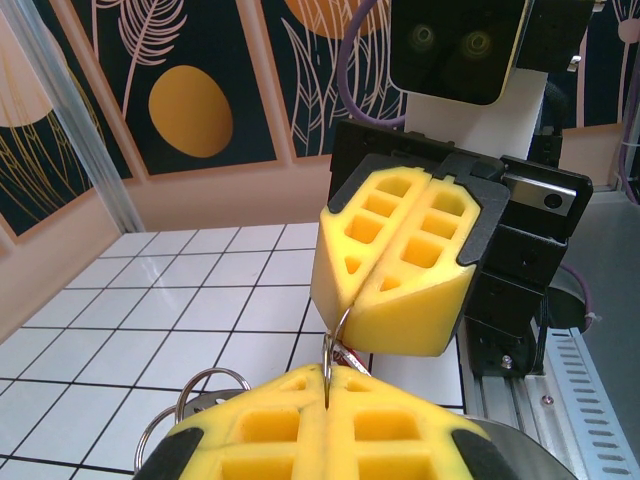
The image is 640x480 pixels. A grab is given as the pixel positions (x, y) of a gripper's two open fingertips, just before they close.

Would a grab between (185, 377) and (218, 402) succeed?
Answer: Yes

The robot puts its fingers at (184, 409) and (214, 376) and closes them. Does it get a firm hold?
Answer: No

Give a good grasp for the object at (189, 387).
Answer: [[181, 386], [219, 407]]

